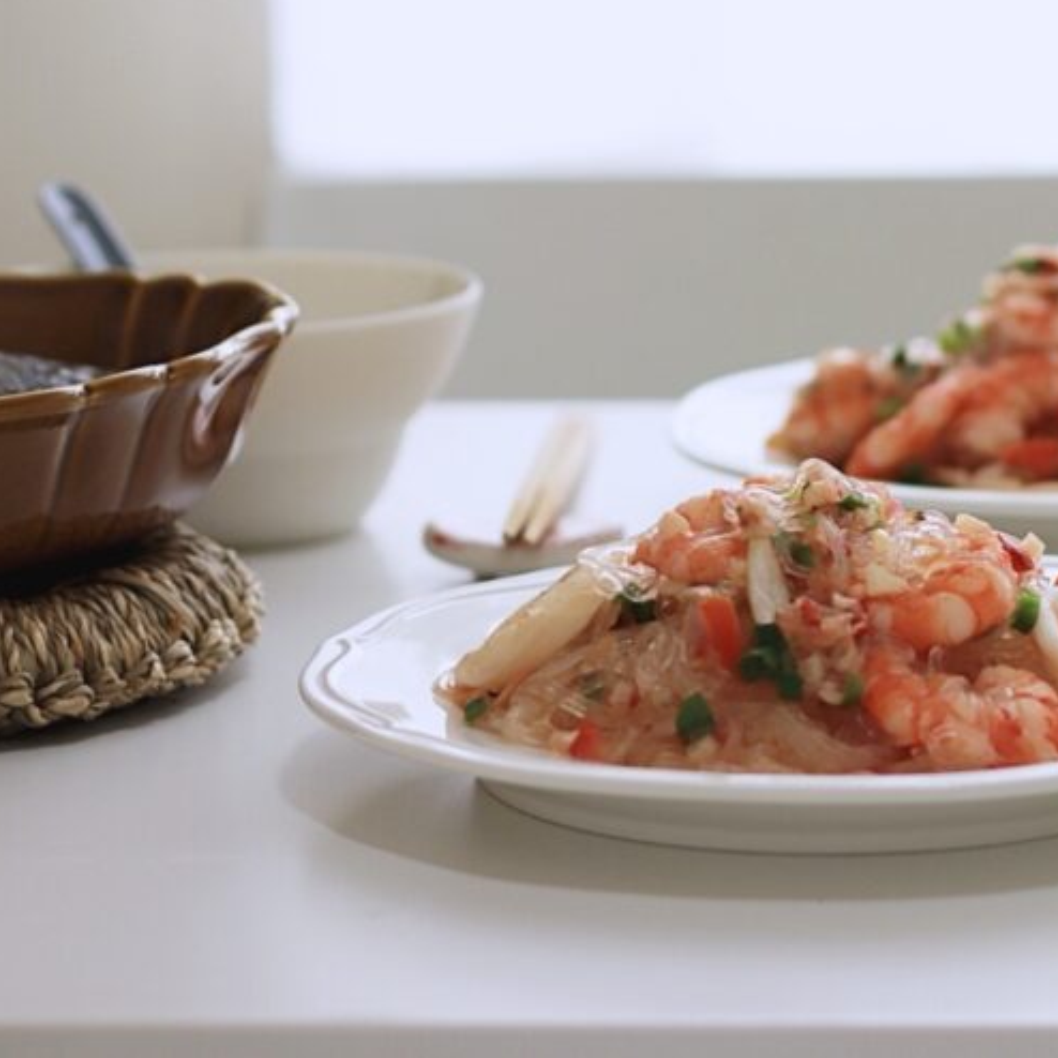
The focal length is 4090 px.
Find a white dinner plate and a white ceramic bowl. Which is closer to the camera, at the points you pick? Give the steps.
White dinner plate: pixel (834, 806), depth ≈ 85.6 cm
White ceramic bowl: pixel (333, 386), depth ≈ 117.8 cm
Comparison: 85.6 < 117.8
Answer: white dinner plate
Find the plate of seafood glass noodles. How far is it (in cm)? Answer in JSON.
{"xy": [836, 682], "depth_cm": 89.4}
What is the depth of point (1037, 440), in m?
1.213
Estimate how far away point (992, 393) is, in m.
1.216
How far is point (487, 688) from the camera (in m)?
0.919
